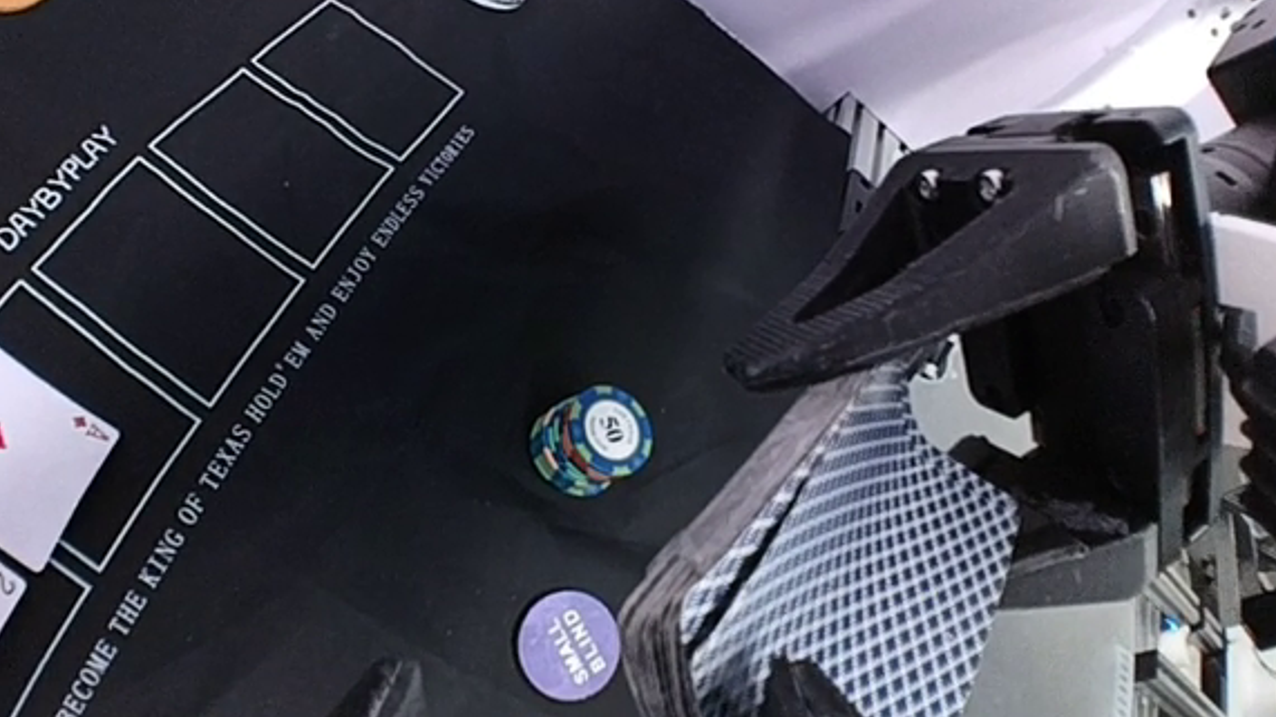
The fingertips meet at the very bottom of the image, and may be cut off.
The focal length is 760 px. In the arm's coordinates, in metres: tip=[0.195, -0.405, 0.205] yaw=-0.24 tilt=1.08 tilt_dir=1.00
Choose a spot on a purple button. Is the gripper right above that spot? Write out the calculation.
Purple button: at (566, 631)
Where the gripper would land: (595, 695)
Gap right in the image ≈ 0.100 m, after correcting for the viewing angle (in raw pixels, the point is left of the landing spot)
Gap up in the image ≈ 0.036 m
Image right, in the arm's axes = (cos(yaw), sin(yaw)) = (cos(-0.24), sin(-0.24)) = (0.971, -0.238)
Image up, in the arm's axes = (-sin(yaw), cos(yaw)) = (0.238, 0.971)
Move = gap right * image right + gap up * image up = 0.100 * (0.971, -0.238) + 0.036 * (0.238, 0.971) = (0.106, 0.011) m
New position = tip + move = (0.195, -0.405) + (0.106, 0.011) = (0.301, -0.394) m
Distance to move = sqrt(0.106^2 + 0.011^2) = 0.107 m
Lined up (within 0.02 m)? 0.107 >= 0.02, so no
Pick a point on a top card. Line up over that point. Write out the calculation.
Top card: at (1, 447)
Where the gripper would land: (595, 695)
Gap right in the image ≈ -0.130 m
Gap up in the image ≈ 0.064 m
Image right, in the arm's axes = (cos(yaw), sin(yaw)) = (cos(-0.24), sin(-0.24)) = (0.971, -0.238)
Image up, in the arm's axes = (-sin(yaw), cos(yaw)) = (0.238, 0.971)
Move = gap right * image right + gap up * image up = -0.130 * (0.971, -0.238) + 0.064 * (0.238, 0.971) = (-0.111, 0.093) m
New position = tip + move = (0.195, -0.405) + (-0.111, 0.093) = (0.084, -0.312) m
Distance to move = sqrt((-0.111)^2 + 0.093^2) = 0.145 m
Lined up to begin with (within 0.02 m)? 0.145 >= 0.02, so no
